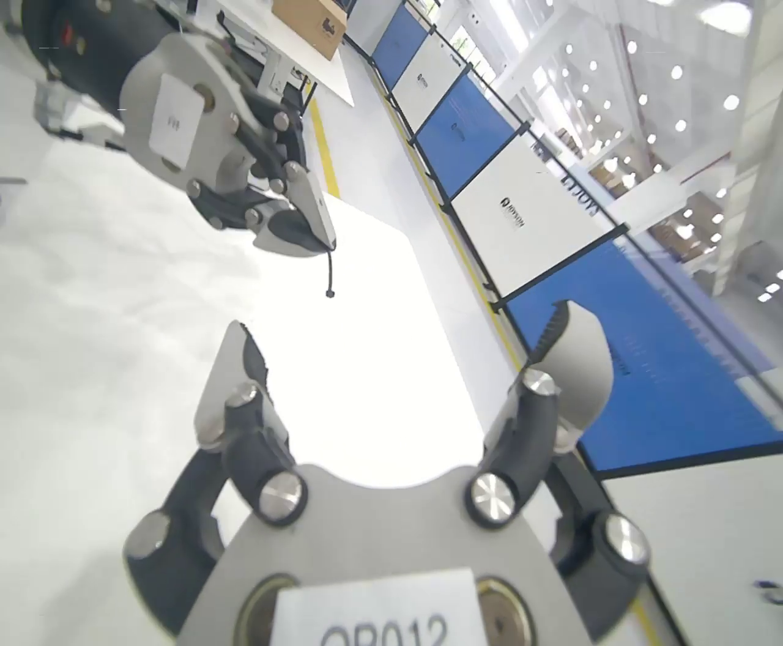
(1) Along the camera's depth axis, is the white label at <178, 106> farther or closer than the cardboard box at <319, 21>?
Solution: Closer.
(2) Would you say the white label is wider than 5 cm? Answer yes or no.
Solution: No.
(3) which way should the white label move sideways to be horizontally centered in the image? one word please.
Solution: Right.
